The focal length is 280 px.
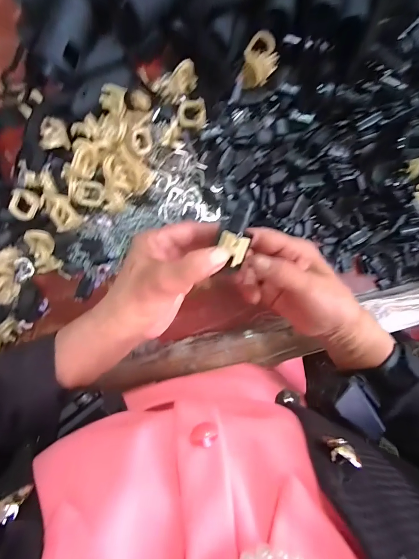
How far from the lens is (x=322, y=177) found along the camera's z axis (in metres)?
0.288

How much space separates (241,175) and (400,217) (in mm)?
180

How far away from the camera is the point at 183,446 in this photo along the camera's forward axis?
0.141 m

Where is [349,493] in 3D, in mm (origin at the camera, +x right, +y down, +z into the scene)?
(64, 97, 129)

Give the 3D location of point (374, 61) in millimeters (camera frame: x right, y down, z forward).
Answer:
(155, -204, 266)

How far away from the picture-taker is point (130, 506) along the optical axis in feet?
0.395

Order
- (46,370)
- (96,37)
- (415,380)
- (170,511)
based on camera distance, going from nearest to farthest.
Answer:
(170,511), (46,370), (415,380), (96,37)

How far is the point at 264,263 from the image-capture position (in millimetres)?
216

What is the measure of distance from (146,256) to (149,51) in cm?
21.0

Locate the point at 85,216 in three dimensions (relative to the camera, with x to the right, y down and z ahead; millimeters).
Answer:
(-120, -60, 274)

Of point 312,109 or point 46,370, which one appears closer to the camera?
point 46,370

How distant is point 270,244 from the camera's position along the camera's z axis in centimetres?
23.6

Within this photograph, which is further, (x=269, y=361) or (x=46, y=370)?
(x=269, y=361)

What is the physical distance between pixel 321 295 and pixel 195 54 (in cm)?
25.1

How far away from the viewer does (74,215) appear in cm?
26.7

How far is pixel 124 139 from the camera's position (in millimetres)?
256

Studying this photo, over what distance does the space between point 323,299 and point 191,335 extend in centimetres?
14.5

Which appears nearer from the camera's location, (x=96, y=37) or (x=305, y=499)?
(x=305, y=499)

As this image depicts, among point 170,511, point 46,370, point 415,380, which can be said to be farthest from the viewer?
point 415,380

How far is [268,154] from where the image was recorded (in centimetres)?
29.1

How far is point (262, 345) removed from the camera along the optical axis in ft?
1.011

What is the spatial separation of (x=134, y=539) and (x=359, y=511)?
96 millimetres

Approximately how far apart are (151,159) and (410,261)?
12.42 inches
